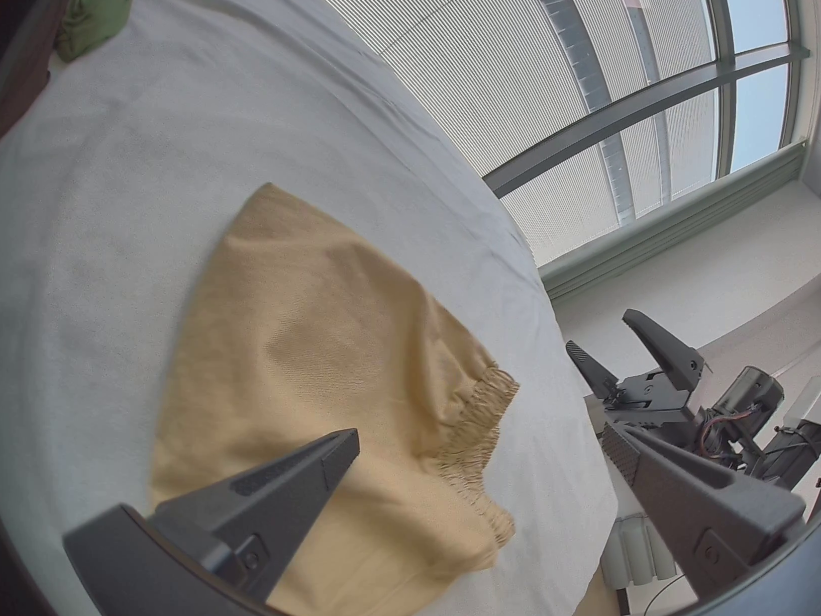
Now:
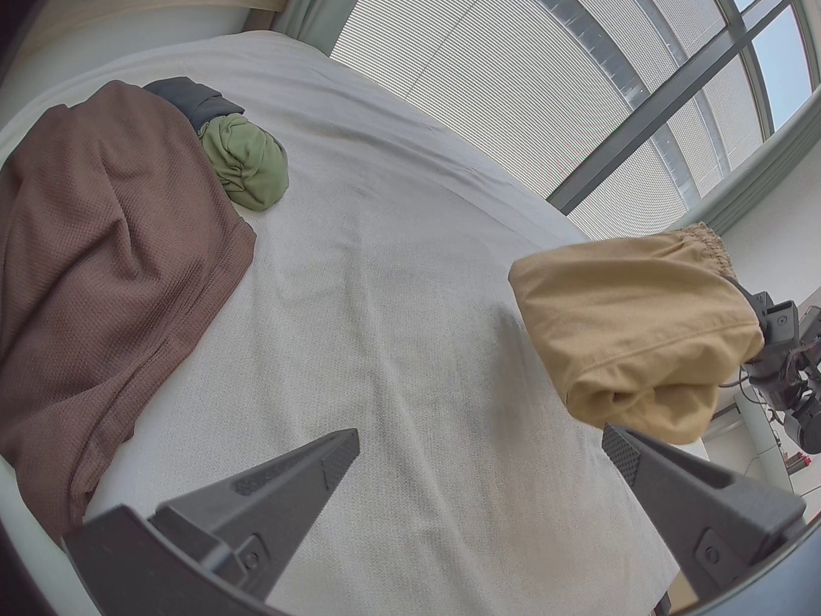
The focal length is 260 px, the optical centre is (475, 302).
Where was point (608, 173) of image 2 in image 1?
[549, 166]
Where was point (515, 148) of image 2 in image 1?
[458, 113]
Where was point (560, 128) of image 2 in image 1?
[512, 106]
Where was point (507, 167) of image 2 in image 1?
[444, 132]
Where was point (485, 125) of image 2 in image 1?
[431, 79]
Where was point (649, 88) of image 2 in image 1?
[615, 94]
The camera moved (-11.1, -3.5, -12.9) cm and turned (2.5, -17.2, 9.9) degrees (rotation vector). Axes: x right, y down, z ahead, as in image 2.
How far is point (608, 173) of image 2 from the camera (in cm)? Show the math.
Match in image 1: (549, 166)
Lens distortion: too large to triangulate
Depth ≈ 124.1 cm
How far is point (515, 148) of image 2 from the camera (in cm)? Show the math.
Match in image 1: (458, 113)
Lens distortion: too large to triangulate
Depth ≈ 119.1 cm
